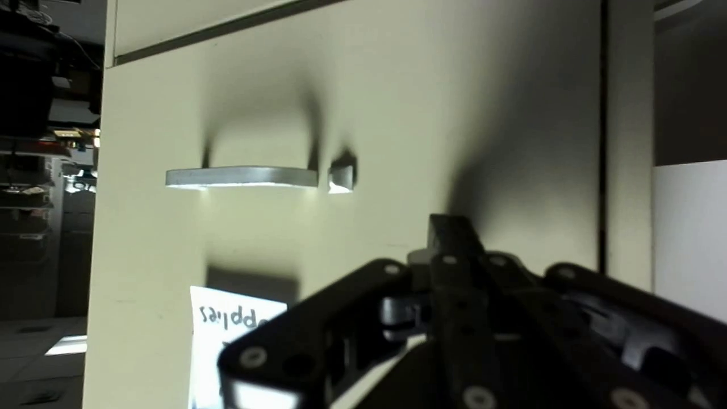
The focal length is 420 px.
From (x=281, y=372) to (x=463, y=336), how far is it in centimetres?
3.8

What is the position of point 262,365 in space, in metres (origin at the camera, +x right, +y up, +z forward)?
(-0.021, -0.032, 0.084)

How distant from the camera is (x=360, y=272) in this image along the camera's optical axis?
0.386 feet

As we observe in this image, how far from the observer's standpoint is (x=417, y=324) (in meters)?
0.125

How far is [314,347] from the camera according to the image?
9.0 cm

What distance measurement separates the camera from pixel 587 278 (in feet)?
0.383

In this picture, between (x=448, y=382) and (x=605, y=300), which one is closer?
(x=448, y=382)

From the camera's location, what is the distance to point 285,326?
9.5 cm

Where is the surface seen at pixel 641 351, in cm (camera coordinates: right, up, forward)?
(6.8, -3.6, 10.3)

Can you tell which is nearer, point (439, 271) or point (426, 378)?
point (426, 378)

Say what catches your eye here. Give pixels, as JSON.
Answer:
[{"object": "handle", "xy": [242, 176]}]

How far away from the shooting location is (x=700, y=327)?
9.7cm

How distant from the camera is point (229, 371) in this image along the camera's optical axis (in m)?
0.081

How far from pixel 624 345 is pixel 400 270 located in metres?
0.060

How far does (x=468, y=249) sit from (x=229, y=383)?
0.281 ft

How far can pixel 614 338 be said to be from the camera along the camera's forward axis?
4.23 inches

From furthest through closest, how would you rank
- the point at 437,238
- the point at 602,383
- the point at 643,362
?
the point at 437,238, the point at 643,362, the point at 602,383

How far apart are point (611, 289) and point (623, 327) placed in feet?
0.034
